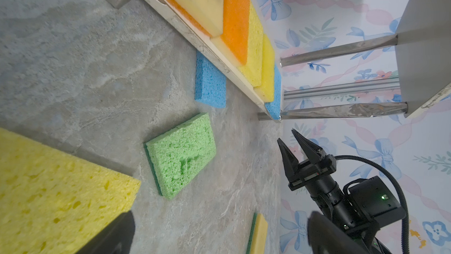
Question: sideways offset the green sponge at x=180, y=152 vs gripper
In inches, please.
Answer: 2.0 inches left or so.

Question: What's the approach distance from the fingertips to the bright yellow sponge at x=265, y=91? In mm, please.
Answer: Roughly 276 millimeters ahead of the tips.

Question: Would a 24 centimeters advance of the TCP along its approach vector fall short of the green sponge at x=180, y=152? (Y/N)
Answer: N.

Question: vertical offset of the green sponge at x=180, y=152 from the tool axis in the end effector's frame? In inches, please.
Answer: The TCP, moving up or down in the gripper frame to center on the green sponge at x=180, y=152, needs to go 2.2 inches down.

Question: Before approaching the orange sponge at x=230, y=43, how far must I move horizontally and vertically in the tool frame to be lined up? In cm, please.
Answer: To line the gripper up with the orange sponge at x=230, y=43 in its own frame, it should move 1.7 centimeters right and 6.4 centimeters up.

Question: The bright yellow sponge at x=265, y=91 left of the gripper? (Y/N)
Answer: N.

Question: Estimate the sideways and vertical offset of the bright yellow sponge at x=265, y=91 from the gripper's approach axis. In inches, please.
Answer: It's 3.6 inches right and 1.1 inches down in the gripper's frame.

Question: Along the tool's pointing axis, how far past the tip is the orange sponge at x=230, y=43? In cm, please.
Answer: 18.7 centimeters in the pointing direction.

